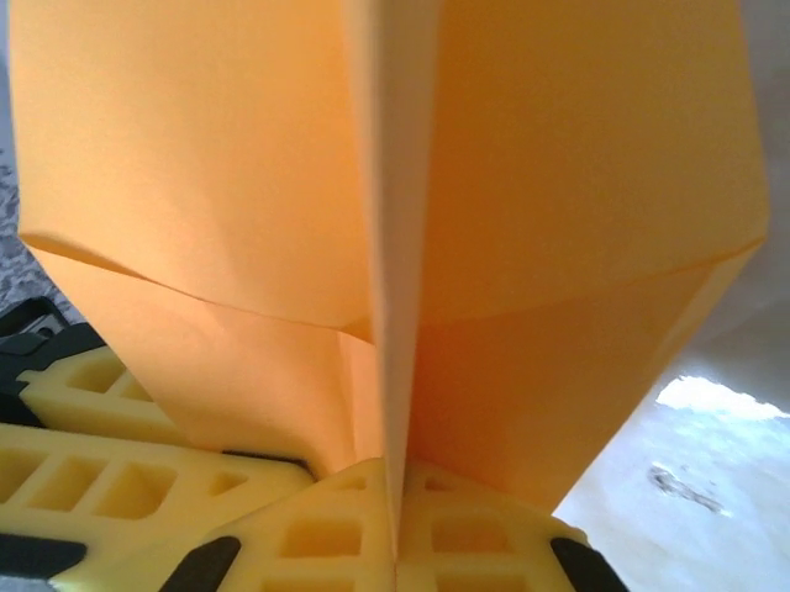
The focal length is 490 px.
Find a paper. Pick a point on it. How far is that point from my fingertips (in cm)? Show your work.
Where the fingertips would meet: pixel (398, 484), depth ≈ 9.3 cm
Paper: pixel (509, 194), depth ≈ 6.6 cm
Ahead = object depth - fingertip depth = 6.6 - 9.3 = -2.7 cm
Right of the fingertips ≈ 1.5 cm
Down from the fingertips ≈ -5.0 cm
Distance = √(ahead² + right² + down²) = √((-2.7)² + 1.5² + (-5.0)²) = 5.9 cm
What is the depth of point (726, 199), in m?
0.071
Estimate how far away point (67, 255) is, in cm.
7.0
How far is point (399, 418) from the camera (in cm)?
7.2
